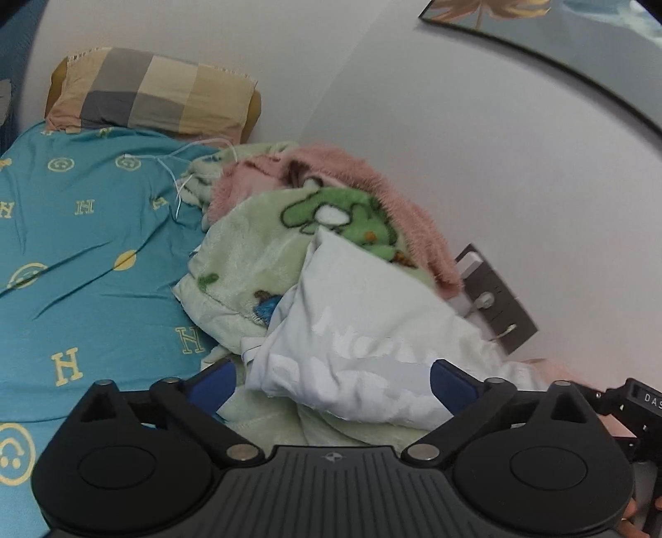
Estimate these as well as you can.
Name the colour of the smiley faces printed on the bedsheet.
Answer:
Yellow.
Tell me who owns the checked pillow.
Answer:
Can't tell from the photo.
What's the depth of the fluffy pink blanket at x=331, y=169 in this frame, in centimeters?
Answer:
about 51.2 centimetres
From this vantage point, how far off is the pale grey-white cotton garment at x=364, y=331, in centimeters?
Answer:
about 29.0 centimetres
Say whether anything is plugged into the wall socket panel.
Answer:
Yes, there are plugs in it.
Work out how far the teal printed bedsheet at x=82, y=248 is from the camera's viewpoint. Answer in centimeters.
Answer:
about 38.8 centimetres
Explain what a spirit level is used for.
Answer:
It is used to check whether a surface is perfectly horizontal or vertical.
